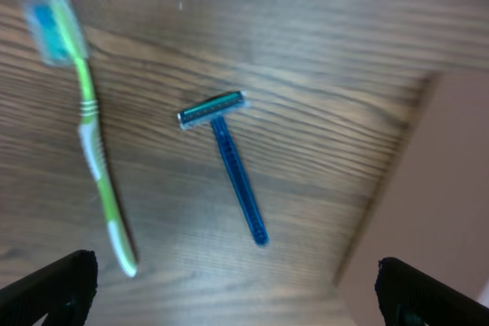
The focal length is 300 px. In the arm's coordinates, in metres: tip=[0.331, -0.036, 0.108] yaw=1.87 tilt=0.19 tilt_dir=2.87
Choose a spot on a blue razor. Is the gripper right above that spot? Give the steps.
Blue razor: at (209, 111)
Where the gripper would land: (217, 162)
Gap right in the picture ≈ -0.005 m
Gap up in the picture ≈ 0.036 m
Picture right, in the arm's axes = (cos(yaw), sin(yaw)) = (cos(1.87), sin(1.87)) = (-0.295, 0.956)
Picture up, in the arm's axes = (-sin(yaw), cos(yaw)) = (-0.956, -0.295)
Move = gap right × picture right + gap up × picture up = -0.005 × (-0.295, 0.956) + 0.036 × (-0.956, -0.295) = (-0.033, -0.015) m
New position = tip + move = (0.331, -0.036) + (-0.033, -0.015) = (0.298, -0.051) m
Distance to move = √((-0.033)² + (-0.015)²) = 0.036 m
Lined up (within 0.02 m)? 0.036 ≥ 0.02, so no
